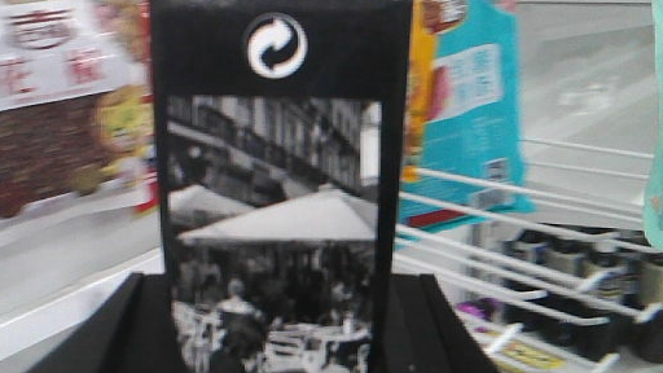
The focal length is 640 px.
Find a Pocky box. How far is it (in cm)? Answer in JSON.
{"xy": [281, 35], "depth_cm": 7.6}
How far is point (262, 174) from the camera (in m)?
0.080
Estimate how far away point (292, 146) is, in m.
0.079
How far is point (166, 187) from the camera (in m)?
0.081
